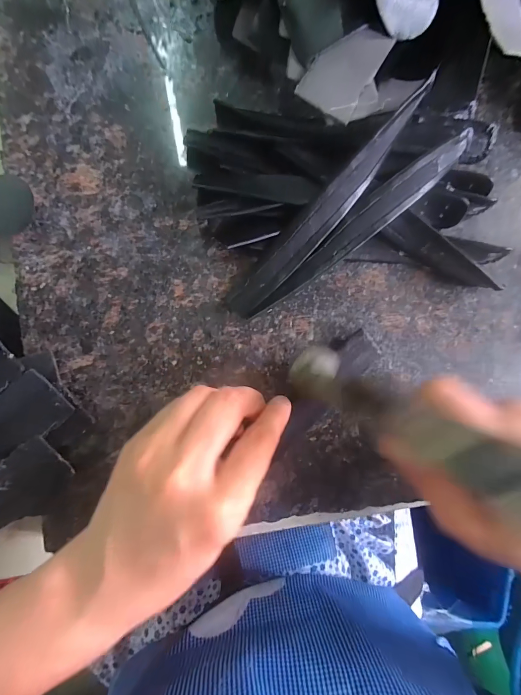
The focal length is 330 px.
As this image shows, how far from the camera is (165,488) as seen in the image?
153 millimetres

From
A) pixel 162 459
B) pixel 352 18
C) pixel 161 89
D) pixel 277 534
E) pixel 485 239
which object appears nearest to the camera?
pixel 162 459

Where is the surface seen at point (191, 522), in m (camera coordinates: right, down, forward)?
(-0.031, 0.079, 0.150)

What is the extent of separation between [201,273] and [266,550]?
269mm

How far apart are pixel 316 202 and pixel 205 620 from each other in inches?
13.00

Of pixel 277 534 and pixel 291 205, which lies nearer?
pixel 291 205

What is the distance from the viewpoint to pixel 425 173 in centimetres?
20.8

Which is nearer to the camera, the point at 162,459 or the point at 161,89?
the point at 162,459

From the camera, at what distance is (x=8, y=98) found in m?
0.205

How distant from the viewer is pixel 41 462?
205 millimetres

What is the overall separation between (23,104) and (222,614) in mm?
393

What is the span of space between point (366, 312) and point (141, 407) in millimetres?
167

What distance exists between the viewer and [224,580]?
12.36 inches

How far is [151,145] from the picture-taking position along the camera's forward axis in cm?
21.7

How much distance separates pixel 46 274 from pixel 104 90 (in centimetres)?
12.2

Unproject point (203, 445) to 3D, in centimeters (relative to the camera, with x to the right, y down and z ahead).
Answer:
(-2.8, 4.8, 16.4)

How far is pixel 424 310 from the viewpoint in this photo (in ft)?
0.793

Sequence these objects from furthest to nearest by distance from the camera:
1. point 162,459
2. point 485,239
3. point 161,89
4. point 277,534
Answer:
1. point 277,534
2. point 485,239
3. point 161,89
4. point 162,459

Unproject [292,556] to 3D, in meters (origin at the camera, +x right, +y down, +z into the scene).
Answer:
(0.030, 0.201, 0.322)

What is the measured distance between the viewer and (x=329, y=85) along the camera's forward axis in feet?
0.619

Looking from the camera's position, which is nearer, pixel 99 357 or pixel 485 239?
pixel 99 357

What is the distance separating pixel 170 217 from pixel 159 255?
0.026 meters

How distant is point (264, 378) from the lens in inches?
9.03
